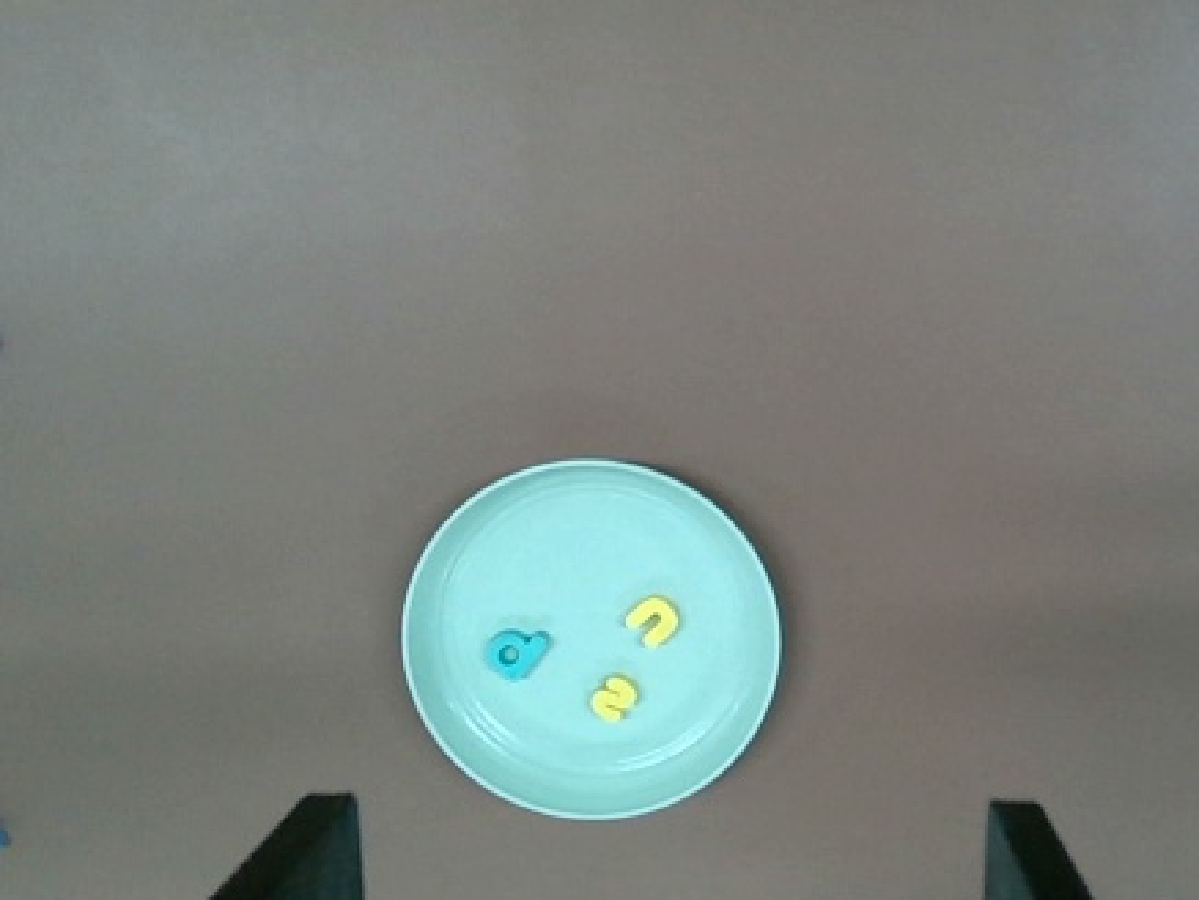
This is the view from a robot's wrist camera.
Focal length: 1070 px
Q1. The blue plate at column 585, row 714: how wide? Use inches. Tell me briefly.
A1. The breadth of the blue plate at column 585, row 714 is about 7.8 in.

